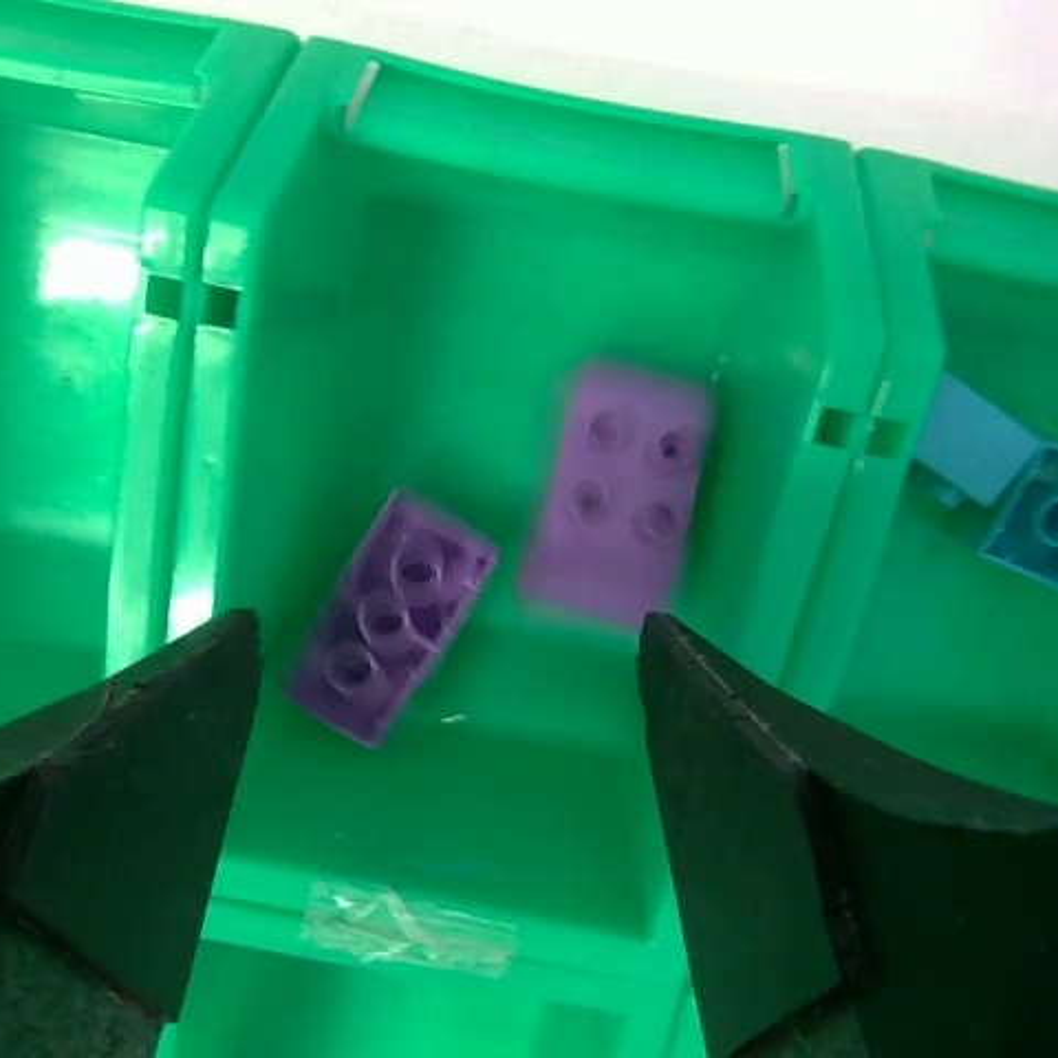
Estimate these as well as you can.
The real width of the small purple brick at pixel x=417, y=574 is roughly 32mm.
The maximum extent of the small purple brick at pixel x=417, y=574 is roughly 63mm.
